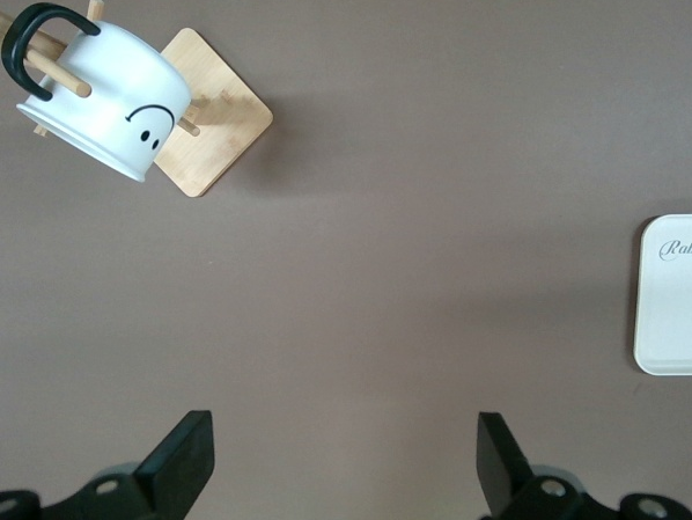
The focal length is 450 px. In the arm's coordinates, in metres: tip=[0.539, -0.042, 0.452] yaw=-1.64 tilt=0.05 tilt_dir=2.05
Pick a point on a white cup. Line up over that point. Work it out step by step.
White cup: at (137, 102)
Where the gripper would land: (381, 273)
Offset right in the image ≈ -0.169 m
Offset up in the image ≈ 0.167 m
Image right, in the arm's axes = (cos(yaw), sin(yaw)) = (cos(-1.64), sin(-1.64)) = (-0.069, -0.998)
Image up, in the arm's axes = (-sin(yaw), cos(yaw)) = (0.998, -0.069)
Move = offset right * image right + offset up * image up = -0.169 * (-0.069, -0.998) + 0.167 * (0.998, -0.069) = (0.178, 0.157) m
New position = tip + move = (0.539, -0.042) + (0.178, 0.157) = (0.717, 0.115) m
Length of the move = sqrt(0.178^2 + 0.157^2) = 0.237 m
Lined up before moving (within 0.02 m)? 0.237 >= 0.02, so no
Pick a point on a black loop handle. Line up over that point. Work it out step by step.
Black loop handle: at (37, 13)
Where the gripper would land: (381, 273)
Offset right in the image ≈ -0.208 m
Offset up in the image ≈ 0.214 m
Image right, in the arm's axes = (cos(yaw), sin(yaw)) = (cos(-1.64), sin(-1.64)) = (-0.069, -0.998)
Image up, in the arm's axes = (-sin(yaw), cos(yaw)) = (0.998, -0.069)
Move = offset right * image right + offset up * image up = -0.208 * (-0.069, -0.998) + 0.214 * (0.998, -0.069) = (0.228, 0.193) m
New position = tip + move = (0.539, -0.042) + (0.228, 0.193) = (0.767, 0.151) m
Length of the move = sqrt(0.228^2 + 0.193^2) = 0.299 m
Lined up before moving (within 0.02 m)? 0.299 >= 0.02, so no
